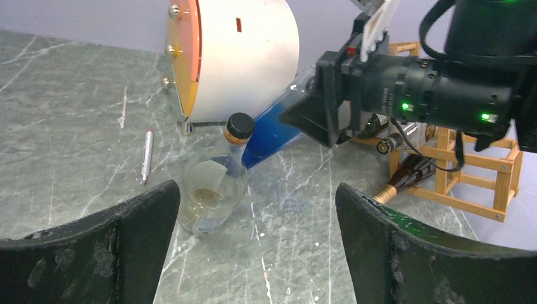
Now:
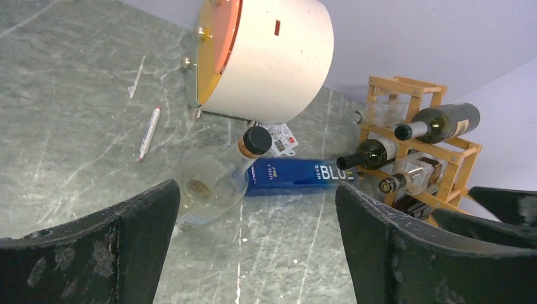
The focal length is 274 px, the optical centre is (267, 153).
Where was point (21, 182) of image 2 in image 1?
[37, 227]
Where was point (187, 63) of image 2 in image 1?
[167, 83]
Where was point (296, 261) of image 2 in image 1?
[317, 244]
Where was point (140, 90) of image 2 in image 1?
[129, 118]
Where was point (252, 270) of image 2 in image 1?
[276, 262]
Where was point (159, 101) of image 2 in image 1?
[149, 125]
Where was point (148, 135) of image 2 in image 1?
[146, 157]
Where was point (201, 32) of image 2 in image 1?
[171, 50]
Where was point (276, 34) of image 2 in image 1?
[239, 31]
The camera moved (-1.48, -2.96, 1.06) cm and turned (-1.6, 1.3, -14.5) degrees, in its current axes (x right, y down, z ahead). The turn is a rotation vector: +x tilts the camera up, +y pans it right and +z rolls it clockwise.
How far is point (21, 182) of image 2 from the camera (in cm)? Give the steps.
In image 1: (37, 227)
Lens distortion: small
Corrected for the turn = (37, 227) rotated by (1.6, -1.3, 14.5) degrees = (17, 159)
Shift in y = 159 - 182 = -23 px
Pixels from centre = 159 - 153 = 6 px
Depth = (focal length × move down - pixels from centre × move ahead) / shift = (274 × (-2.96) - 6 × 1.06) / (-23) = (-811.04 - 6.36) / (-23) = -817.4 / (-23) = 35.5 cm
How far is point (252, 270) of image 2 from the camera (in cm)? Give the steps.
In image 1: (276, 262)
Lens distortion: small
Corrected for the turn = (276, 262) rotated by (1.6, -1.3, 14.5) degrees = (243, 251)
Shift in y = 251 - 270 = -19 px
Pixels from centre = 251 - 153 = 98 px
Depth = (focal length × move down - pixels from centre × move ahead) / shift = (274 × (-2.96) - 98 × 1.06) / (-19) = (-811.04 - 103.88) / (-19) = -914.92 / (-19) = 48.2 cm
